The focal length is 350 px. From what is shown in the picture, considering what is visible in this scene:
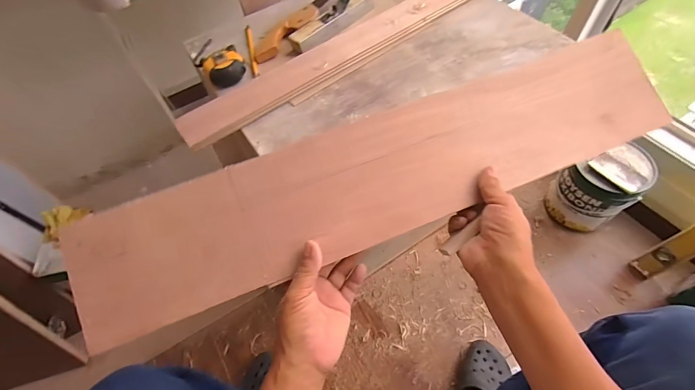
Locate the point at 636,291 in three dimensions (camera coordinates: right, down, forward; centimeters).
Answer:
(72.1, 24.0, 86.3)

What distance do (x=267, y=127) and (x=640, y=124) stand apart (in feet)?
1.798

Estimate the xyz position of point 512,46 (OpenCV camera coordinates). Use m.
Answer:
(0.309, -0.280, 0.649)

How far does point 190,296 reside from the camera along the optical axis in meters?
0.385

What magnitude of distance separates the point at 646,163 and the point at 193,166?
1.316 m

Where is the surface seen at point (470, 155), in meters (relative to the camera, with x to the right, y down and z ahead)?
(0.153, -0.050, 0.432)

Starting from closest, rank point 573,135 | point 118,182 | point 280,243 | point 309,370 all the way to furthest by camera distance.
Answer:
point 309,370, point 280,243, point 573,135, point 118,182

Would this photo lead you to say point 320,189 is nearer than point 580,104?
Yes

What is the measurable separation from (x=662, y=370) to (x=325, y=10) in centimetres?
74.7

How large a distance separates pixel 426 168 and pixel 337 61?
0.321 m

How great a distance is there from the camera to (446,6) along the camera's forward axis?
70.9cm

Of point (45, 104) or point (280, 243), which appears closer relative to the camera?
point (280, 243)

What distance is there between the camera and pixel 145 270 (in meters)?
0.385

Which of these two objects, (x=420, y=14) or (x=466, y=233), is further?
(x=420, y=14)

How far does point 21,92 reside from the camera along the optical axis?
112.2 cm

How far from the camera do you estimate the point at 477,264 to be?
0.379 meters

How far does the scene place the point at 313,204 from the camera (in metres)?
0.415

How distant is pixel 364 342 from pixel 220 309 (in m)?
0.520

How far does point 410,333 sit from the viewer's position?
0.847m

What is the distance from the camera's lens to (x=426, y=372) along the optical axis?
0.797 metres

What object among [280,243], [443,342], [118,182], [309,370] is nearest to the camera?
[309,370]

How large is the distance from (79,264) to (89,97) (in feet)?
3.982

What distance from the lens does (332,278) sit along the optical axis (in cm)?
43.4
